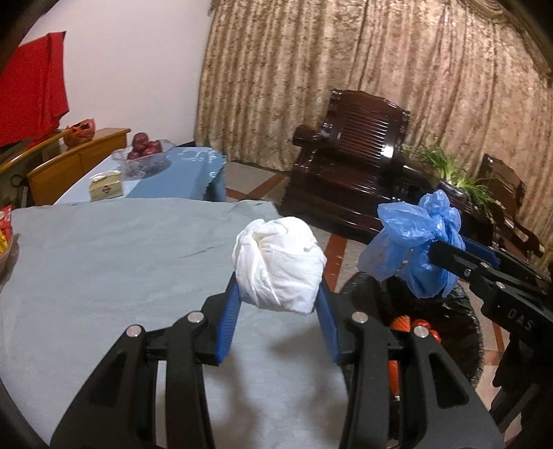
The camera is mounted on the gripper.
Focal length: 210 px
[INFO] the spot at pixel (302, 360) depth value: 24.5 cm
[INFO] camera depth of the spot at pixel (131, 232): 40.5 cm
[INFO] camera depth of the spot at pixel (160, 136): 183.5 cm
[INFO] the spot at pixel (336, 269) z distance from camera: 113.5 cm
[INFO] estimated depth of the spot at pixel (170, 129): 194.1 cm
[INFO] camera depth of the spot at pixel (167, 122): 184.4 cm
